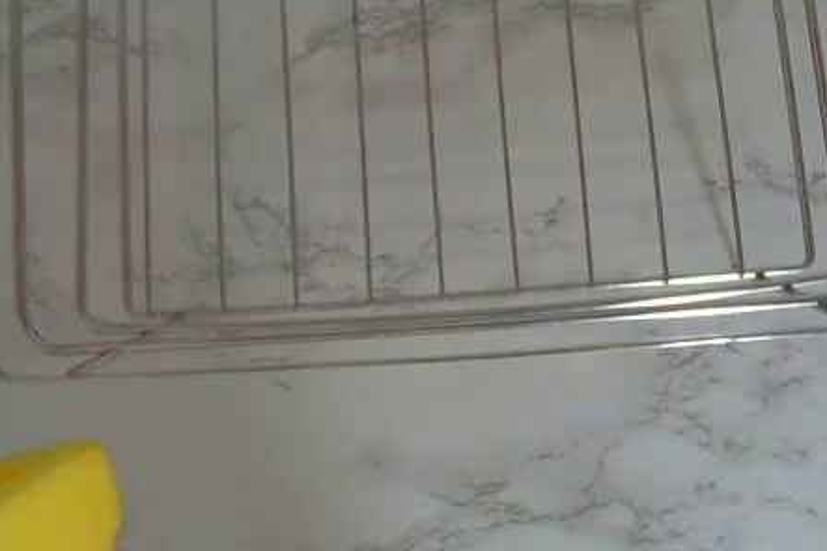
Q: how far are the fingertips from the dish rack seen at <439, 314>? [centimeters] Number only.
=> 22.8
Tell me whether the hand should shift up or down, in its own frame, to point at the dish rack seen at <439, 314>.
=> down
